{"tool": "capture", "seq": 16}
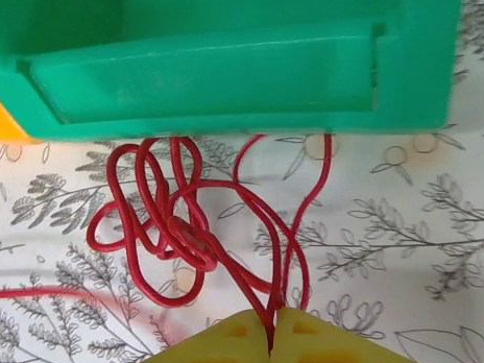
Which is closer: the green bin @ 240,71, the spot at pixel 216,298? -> The green bin @ 240,71 is closer to the camera.
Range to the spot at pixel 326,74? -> 3.5 inches or so.
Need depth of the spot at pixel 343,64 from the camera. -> 3.4 inches from the camera.
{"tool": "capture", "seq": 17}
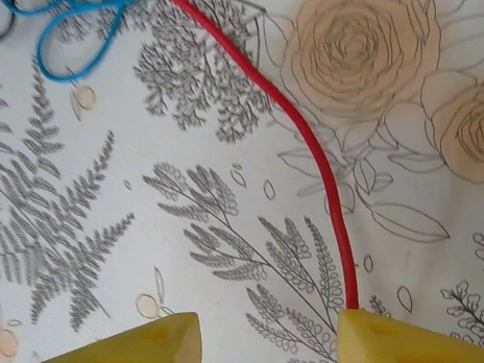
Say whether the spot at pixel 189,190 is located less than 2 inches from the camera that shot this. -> No.
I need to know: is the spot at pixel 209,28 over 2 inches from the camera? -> Yes.
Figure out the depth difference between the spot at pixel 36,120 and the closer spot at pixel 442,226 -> The spot at pixel 36,120 sits 1.8 inches further back.
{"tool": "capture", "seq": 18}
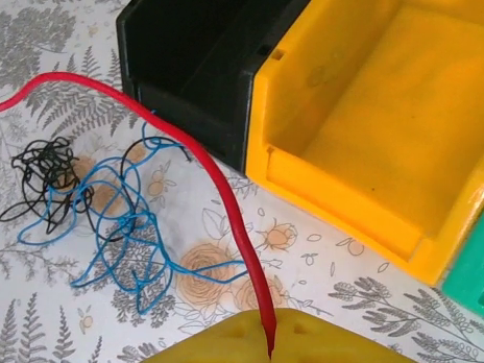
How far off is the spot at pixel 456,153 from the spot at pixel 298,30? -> approx 4.6 inches
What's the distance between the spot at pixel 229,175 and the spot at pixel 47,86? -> ~8.9 inches
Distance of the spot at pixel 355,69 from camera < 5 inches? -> No.
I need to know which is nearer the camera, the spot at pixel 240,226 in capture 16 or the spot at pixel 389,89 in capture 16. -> Closer: the spot at pixel 389,89 in capture 16
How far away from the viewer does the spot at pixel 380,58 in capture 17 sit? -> Somewhere near 4.2 inches.
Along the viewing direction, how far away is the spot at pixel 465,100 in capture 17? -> Somewhere near 3.9 inches.
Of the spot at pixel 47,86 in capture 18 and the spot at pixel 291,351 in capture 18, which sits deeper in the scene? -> The spot at pixel 47,86 in capture 18, it's more distant.
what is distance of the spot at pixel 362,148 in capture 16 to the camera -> About 4.8 inches from the camera.
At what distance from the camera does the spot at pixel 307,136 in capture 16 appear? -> Estimated at 5.1 inches.
